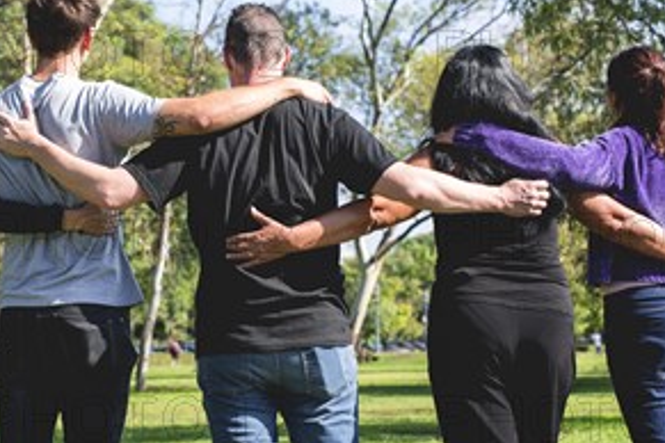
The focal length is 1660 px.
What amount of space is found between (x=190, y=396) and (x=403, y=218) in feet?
107

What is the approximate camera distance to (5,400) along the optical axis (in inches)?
232

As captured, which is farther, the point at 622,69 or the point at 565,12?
the point at 565,12

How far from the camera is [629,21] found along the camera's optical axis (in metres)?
22.9

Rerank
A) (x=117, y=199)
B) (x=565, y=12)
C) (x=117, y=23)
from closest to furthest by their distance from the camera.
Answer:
(x=117, y=199), (x=565, y=12), (x=117, y=23)

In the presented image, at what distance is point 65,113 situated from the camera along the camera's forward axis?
235 inches

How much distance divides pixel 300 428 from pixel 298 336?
35 centimetres

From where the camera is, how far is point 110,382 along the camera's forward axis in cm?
589

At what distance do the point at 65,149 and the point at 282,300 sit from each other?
0.95m

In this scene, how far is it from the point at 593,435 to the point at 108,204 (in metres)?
16.4

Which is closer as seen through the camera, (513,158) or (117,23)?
(513,158)

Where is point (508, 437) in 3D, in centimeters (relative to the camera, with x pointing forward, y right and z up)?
(616, 65, -80)

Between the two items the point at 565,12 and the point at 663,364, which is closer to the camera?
the point at 663,364

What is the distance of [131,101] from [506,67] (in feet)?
4.74

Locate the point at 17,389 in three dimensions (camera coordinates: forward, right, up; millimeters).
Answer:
(5850, -1125, -599)

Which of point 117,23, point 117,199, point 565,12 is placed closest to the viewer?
point 117,199

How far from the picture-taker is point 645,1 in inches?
898

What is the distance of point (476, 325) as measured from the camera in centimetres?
612

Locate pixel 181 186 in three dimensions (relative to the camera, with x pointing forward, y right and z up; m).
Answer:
(5.96, -0.54, 0.13)

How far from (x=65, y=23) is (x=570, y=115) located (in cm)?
1802

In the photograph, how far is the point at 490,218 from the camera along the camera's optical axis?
6.18 meters

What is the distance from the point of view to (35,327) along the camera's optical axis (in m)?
5.86

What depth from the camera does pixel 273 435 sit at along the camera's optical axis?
6038 millimetres
